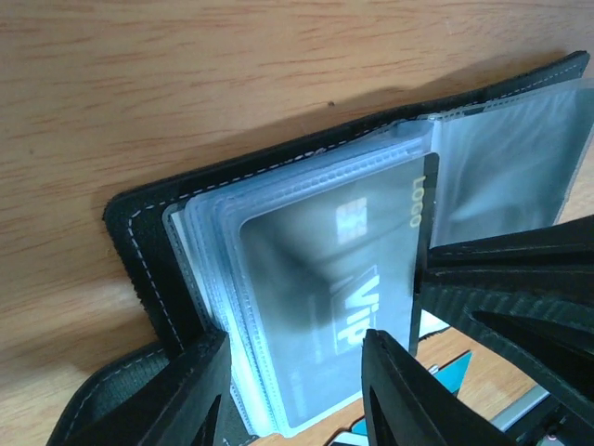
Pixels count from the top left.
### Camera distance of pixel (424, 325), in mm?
138 millimeters

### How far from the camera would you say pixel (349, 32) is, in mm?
80 millimeters

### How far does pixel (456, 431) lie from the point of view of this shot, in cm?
5.2 centimeters

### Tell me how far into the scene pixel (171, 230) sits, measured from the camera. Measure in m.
0.075 meters

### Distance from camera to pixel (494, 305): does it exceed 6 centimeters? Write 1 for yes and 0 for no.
1

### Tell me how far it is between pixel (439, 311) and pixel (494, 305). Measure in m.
0.017 meters

